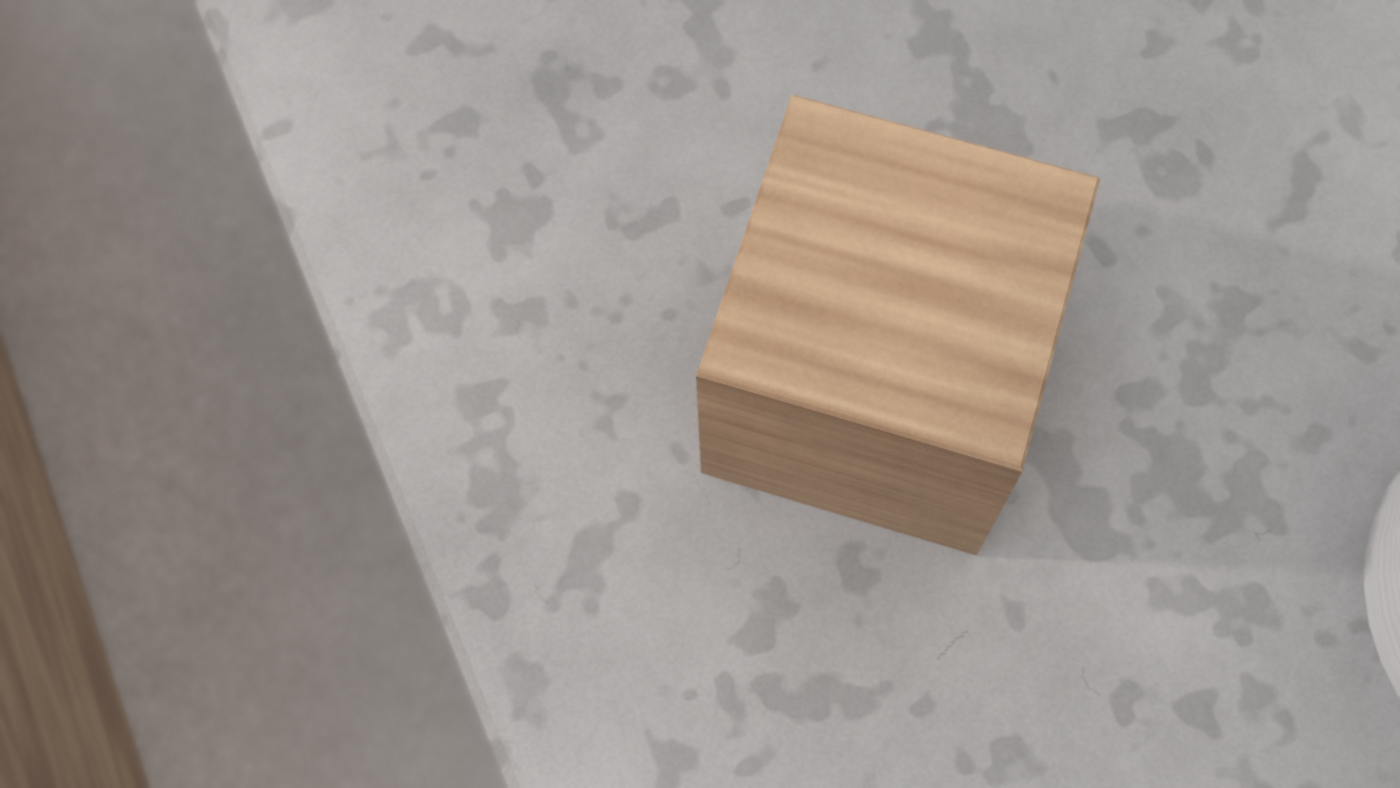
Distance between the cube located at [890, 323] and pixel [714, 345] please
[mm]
25 millimeters
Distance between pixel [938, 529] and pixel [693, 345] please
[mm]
53 millimeters
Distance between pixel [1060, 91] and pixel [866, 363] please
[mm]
93 millimeters
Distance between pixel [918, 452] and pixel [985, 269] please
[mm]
28 millimeters
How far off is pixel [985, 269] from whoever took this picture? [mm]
243 millimeters
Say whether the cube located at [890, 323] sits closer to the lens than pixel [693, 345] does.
yes
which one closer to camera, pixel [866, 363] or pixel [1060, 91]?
pixel [866, 363]
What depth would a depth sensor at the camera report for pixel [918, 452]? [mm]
239 millimeters
